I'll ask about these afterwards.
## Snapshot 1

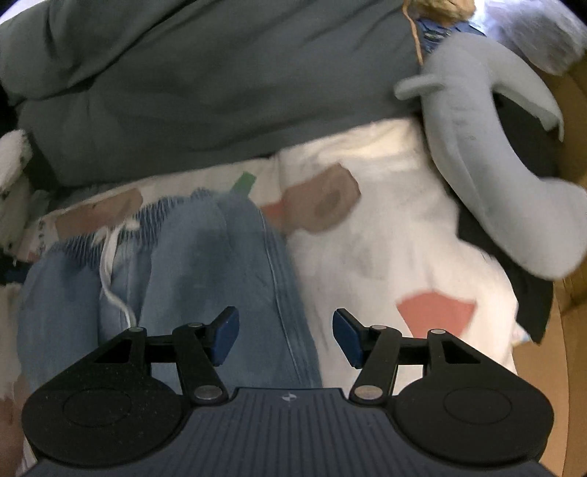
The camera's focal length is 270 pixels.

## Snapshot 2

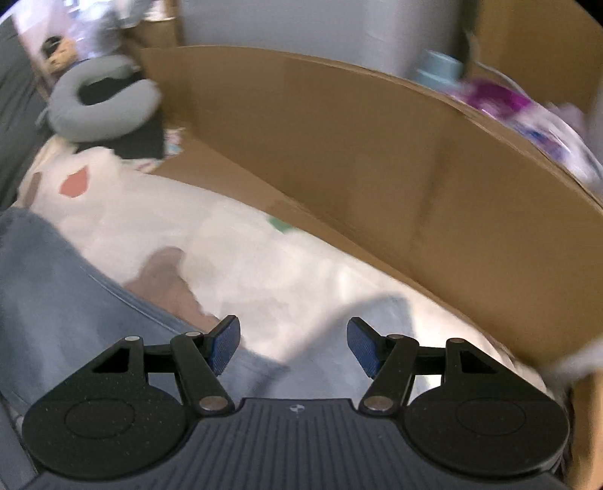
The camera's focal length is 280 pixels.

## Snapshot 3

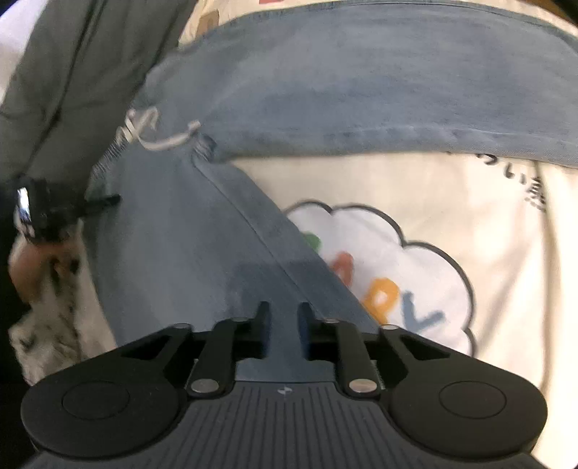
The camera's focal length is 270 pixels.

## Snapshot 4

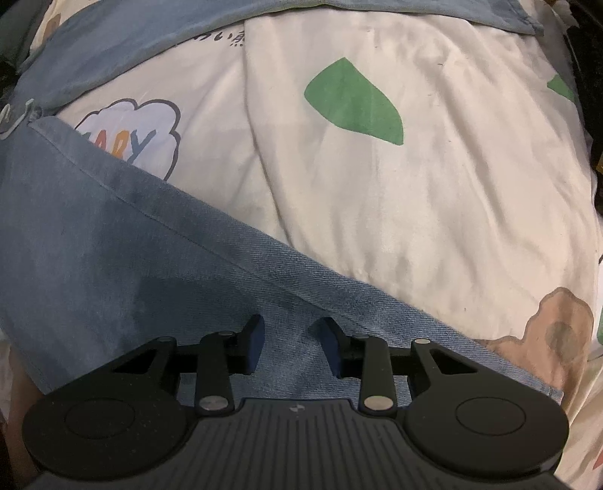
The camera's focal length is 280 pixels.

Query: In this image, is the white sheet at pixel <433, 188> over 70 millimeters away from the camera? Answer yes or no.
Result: yes
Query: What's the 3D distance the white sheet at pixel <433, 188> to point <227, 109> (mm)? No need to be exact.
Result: 150 millimeters
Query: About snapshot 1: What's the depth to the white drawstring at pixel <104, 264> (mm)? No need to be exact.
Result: 248 millimeters
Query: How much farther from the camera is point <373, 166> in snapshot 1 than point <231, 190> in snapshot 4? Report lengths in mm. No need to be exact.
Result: 144 millimeters
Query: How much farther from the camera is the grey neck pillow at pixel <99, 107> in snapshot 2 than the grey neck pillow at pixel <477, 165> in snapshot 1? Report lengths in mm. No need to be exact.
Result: 184 millimeters
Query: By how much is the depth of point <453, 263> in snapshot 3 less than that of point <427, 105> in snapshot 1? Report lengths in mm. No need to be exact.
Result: 78 millimeters
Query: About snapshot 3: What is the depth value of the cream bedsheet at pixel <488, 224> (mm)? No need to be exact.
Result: 147 millimeters
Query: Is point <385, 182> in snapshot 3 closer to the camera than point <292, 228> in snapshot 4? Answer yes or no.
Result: no
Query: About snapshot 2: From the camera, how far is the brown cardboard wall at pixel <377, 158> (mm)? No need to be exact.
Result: 261 millimeters
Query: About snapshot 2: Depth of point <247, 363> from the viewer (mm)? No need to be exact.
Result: 260 millimeters
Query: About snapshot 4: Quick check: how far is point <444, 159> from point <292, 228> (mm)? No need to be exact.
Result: 104 millimeters
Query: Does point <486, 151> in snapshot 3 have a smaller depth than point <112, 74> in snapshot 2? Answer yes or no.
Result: yes
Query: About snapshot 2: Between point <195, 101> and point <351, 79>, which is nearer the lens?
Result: point <351, 79>
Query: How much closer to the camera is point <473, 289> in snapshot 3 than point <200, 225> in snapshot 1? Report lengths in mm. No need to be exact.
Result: 127 millimeters
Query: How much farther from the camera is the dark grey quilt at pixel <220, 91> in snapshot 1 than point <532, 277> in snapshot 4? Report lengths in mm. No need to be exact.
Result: 177 millimeters
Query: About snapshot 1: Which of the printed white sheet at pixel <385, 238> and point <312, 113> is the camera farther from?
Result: point <312, 113>
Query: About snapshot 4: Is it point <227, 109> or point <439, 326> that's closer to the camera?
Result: point <439, 326>
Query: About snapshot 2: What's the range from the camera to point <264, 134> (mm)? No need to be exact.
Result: 383 millimeters
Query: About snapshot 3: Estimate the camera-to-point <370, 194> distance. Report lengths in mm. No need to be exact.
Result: 201 millimeters
